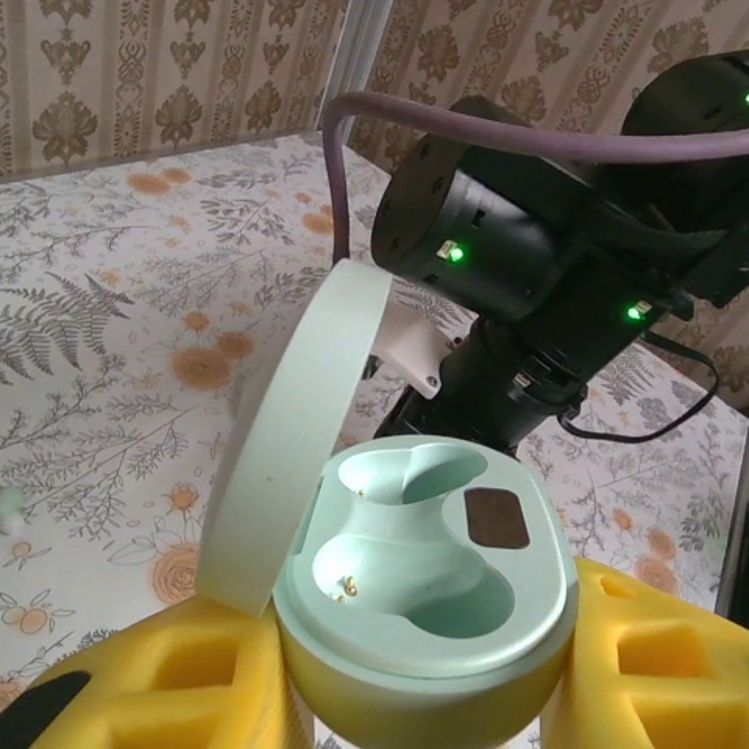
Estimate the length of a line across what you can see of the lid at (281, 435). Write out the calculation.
Physical span ≈ 4.5 cm
Endpoints: (219, 600), (348, 261)
Span in the image = √((348 − 219)² + (600 − 261)²) = 363 px
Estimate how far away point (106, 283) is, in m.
0.499
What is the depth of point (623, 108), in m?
0.735
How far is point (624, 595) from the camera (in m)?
0.077
